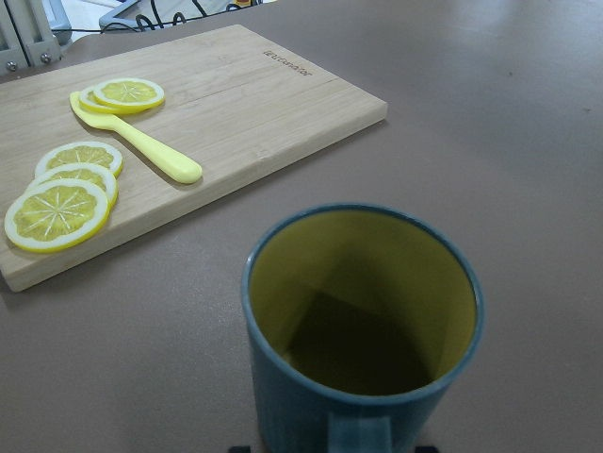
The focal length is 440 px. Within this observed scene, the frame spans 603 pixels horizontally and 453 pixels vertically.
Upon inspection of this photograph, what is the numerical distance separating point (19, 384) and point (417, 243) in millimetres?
204

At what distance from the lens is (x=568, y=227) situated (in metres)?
0.320

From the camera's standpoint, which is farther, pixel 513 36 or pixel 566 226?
pixel 513 36

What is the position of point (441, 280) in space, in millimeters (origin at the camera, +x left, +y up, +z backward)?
(-54, -20, -170)

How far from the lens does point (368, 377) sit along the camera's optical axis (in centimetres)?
22.1

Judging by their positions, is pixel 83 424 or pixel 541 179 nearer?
pixel 83 424

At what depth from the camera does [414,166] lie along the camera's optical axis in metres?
0.365

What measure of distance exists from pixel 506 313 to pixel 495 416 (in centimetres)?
6.7

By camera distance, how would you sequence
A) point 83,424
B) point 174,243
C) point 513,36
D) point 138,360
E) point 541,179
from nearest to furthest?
point 83,424 < point 138,360 < point 174,243 < point 541,179 < point 513,36

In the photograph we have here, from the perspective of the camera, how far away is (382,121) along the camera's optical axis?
415 millimetres

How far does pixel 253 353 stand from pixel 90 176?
0.211 m

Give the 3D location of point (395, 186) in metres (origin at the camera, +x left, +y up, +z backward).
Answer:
(-0.073, 0.034, -0.345)

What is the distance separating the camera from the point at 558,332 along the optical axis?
0.832 ft

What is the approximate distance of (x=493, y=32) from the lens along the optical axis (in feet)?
1.967

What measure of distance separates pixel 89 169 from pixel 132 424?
0.174 metres

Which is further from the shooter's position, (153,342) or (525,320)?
(525,320)

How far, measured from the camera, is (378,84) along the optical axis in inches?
18.48

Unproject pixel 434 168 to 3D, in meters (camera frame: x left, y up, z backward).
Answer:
(-0.111, 0.050, -0.365)

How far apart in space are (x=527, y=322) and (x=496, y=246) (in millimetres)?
62

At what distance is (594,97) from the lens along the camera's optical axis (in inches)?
18.64

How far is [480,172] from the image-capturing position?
0.364m

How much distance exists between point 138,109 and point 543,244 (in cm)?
32.8

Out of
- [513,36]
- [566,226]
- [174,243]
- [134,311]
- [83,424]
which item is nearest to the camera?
[83,424]
